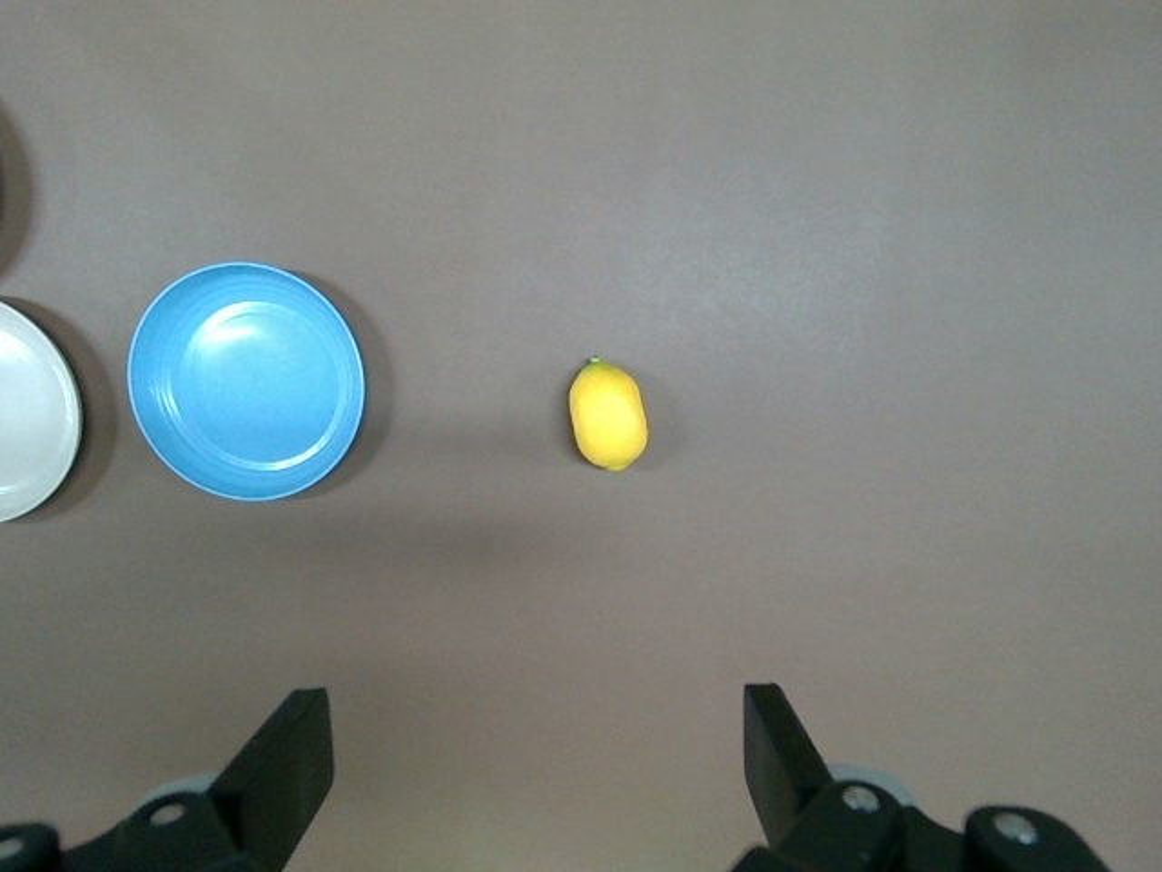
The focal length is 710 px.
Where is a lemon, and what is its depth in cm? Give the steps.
Position in the image: (607, 409)
Edges: (598, 359), (617, 470)
Size in pixels = √((617 - 598)² + (470 - 359)²) = 113 px
Physical size ≈ 9.0 cm
Distance from the camera = focal length · physical size / size in pixels = 710 · 9.0 / 113 = 56.5 cm
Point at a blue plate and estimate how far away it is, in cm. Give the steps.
Position in the image: (247, 389)
Edges: (129, 382), (364, 382)
Size in pixels = 364 - 129 = 235 px
Physical size ≈ 19.5 cm
Distance from the camera = focal length · physical size / size in pixels = 710 · 19.5 / 235 = 58.9 cm
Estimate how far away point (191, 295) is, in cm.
57.2
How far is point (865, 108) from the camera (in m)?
0.56
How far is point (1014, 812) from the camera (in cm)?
9.7
